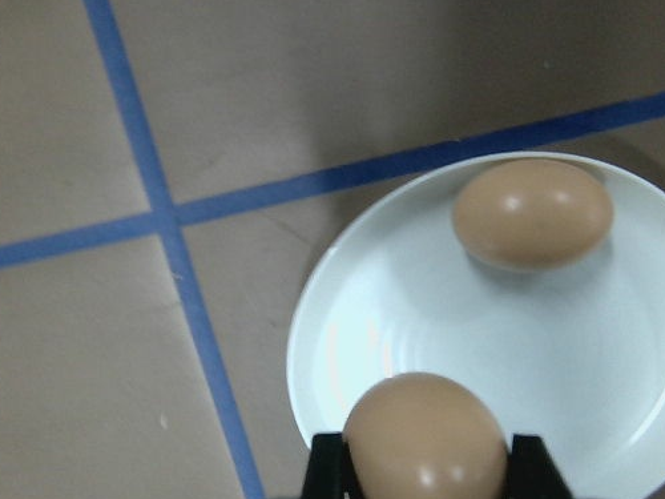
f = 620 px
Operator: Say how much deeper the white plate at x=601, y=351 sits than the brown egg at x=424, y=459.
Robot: 4.9 in
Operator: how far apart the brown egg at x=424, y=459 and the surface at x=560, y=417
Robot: 6.3 in
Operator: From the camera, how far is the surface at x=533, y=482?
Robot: 4.9 in
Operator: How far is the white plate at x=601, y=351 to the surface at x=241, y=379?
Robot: 6.3 in
